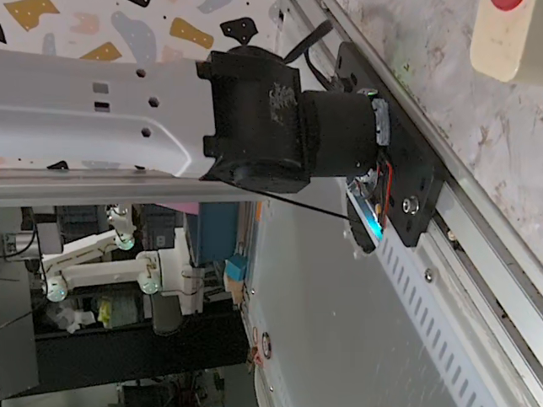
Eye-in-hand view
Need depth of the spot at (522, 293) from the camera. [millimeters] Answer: I'd say 307 mm.
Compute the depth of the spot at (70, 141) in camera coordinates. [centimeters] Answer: It's about 38.0 cm away.
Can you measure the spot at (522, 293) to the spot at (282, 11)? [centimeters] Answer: I'd say 51.2 cm.
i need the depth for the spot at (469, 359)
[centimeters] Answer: Depth: 35.4 cm.
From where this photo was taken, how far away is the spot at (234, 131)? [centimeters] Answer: The spot at (234, 131) sits about 41.1 cm away.
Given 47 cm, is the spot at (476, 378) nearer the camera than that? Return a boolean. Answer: true
